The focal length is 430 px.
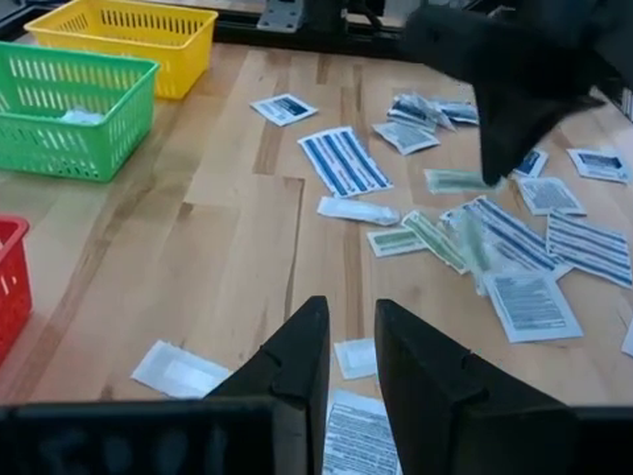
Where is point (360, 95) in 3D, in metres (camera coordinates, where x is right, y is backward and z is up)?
(0.048, -0.467, 0.155)

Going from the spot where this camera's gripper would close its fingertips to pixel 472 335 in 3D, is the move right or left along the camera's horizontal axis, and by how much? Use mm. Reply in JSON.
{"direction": "right", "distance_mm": 81}

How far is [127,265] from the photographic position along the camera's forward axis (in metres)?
0.27

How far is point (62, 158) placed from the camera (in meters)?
0.30

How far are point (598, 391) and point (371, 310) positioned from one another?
0.13 meters

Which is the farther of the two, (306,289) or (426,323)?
(306,289)

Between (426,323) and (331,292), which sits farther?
(331,292)

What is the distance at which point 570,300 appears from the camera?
27.5cm

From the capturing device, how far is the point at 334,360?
0.23 m

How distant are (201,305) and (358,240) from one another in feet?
0.38

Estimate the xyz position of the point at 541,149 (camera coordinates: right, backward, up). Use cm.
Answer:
(21.9, -41.5, 8.6)

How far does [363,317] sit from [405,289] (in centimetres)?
3.7

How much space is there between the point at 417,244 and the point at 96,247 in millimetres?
214

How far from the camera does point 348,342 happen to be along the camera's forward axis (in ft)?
0.78

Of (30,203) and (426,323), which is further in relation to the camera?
(30,203)

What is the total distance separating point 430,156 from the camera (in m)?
0.39

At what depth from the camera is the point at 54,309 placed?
237mm

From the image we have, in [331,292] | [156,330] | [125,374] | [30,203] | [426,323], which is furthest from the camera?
[30,203]

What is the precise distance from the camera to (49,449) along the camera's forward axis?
3.6cm

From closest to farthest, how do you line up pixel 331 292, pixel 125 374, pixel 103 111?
1. pixel 125 374
2. pixel 331 292
3. pixel 103 111

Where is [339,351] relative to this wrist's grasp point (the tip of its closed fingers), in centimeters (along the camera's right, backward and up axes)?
(0.3, -12.3, -4.2)

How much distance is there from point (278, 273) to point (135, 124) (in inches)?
7.03

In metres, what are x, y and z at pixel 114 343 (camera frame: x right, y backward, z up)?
(-0.107, -0.225, -0.056)

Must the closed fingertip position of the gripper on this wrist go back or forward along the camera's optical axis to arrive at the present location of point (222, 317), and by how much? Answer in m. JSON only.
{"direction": "forward", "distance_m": 0.134}

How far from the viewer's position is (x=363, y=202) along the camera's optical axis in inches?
12.91

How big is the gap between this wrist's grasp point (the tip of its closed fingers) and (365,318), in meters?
0.15

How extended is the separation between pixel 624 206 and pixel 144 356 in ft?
1.27
